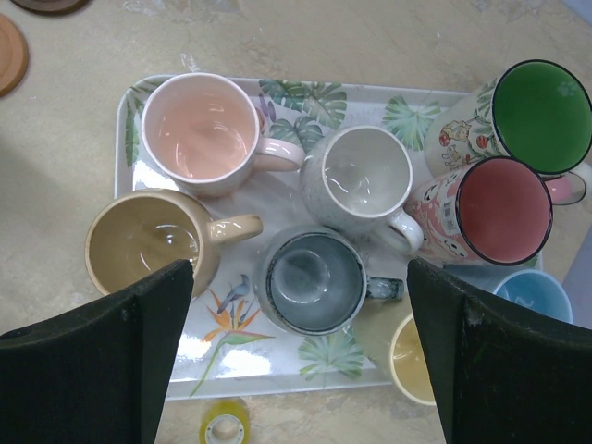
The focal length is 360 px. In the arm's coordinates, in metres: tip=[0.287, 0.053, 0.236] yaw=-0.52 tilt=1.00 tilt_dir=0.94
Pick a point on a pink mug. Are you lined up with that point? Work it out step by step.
Pink mug: at (484, 213)
Where the gripper would land if it went straight down: (272, 263)
Offset right in the image ≈ 0.210 m
Offset up in the image ≈ 0.049 m
Image right, in the arm's axes = (cos(yaw), sin(yaw)) = (cos(-0.52), sin(-0.52)) = (0.868, -0.497)
Image up, in the arm's axes = (-sin(yaw), cos(yaw)) = (0.497, 0.868)
Move = offset right · image right + offset up · image up = 0.210 · (0.868, -0.497) + 0.049 · (0.497, 0.868) = (0.207, -0.062) m
Goal = tip + move = (0.287, 0.053) + (0.207, -0.062) = (0.494, -0.009) m
Distance to move = √(0.207² + (-0.062)²) = 0.216 m
Lined up (within 0.02 m)? 0.216 ≥ 0.02, so no
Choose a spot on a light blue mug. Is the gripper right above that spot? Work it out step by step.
Light blue mug: at (313, 284)
Where the gripper would land if it went straight down: (272, 263)
Offset right in the image ≈ 0.046 m
Offset up in the image ≈ -0.021 m
Image right, in the arm's axes = (cos(yaw), sin(yaw)) = (cos(-0.52), sin(-0.52)) = (0.868, -0.497)
Image up, in the arm's axes = (-sin(yaw), cos(yaw)) = (0.497, 0.868)
Move = offset right · image right + offset up · image up = 0.046 · (0.868, -0.497) + (-0.021) · (0.497, 0.868) = (0.029, -0.041) m
Goal = tip + move = (0.287, 0.053) + (0.029, -0.041) = (0.316, 0.012) m
Distance to move = √(0.029² + (-0.041)²) = 0.050 m
Lined up (within 0.02 m)? 0.050 ≥ 0.02, so no
